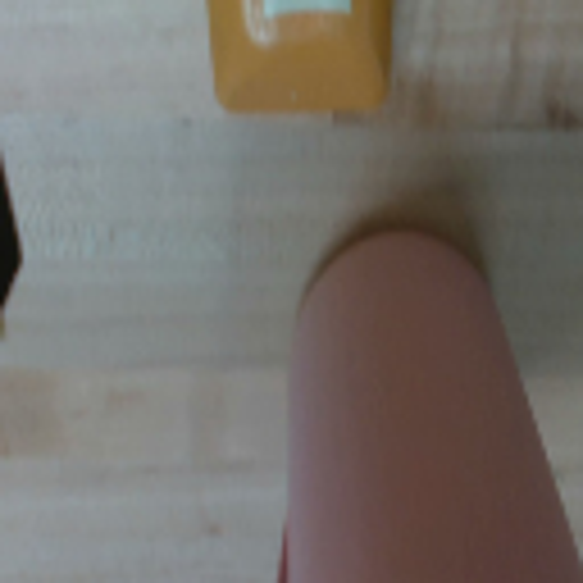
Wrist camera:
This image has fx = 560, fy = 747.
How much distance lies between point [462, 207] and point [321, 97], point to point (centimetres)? 5.9 centimeters.
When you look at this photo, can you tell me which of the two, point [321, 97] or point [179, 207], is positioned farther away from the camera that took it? Point [179, 207].
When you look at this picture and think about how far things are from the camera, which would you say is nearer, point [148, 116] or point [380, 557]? Point [380, 557].
